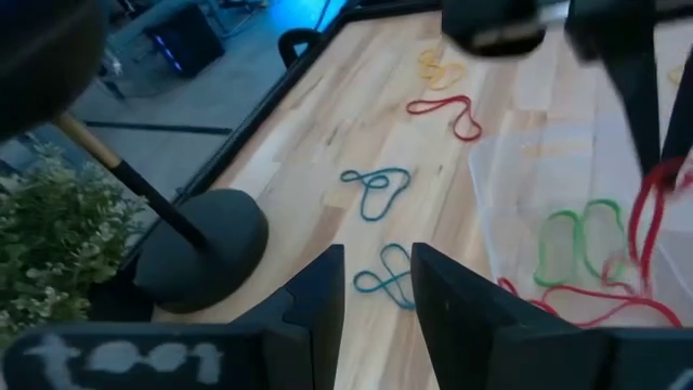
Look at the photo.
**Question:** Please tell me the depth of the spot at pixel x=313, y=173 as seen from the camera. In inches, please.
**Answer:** 17.4

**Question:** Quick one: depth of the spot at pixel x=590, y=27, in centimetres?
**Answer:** 14.2

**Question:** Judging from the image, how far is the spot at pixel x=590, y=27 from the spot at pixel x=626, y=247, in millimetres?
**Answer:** 202

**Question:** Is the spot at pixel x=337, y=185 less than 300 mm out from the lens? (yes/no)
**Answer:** no

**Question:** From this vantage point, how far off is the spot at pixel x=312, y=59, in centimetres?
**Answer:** 65.9

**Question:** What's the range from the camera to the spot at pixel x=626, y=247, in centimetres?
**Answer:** 26.8

